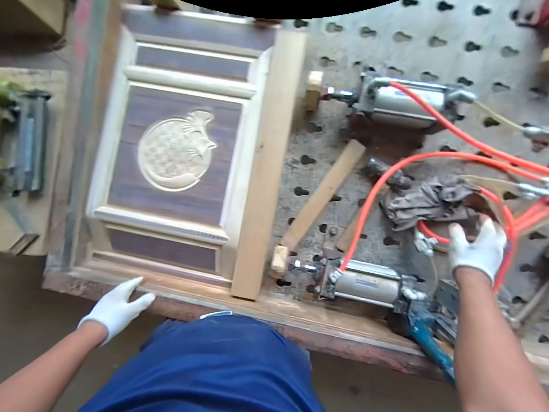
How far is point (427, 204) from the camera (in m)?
0.561
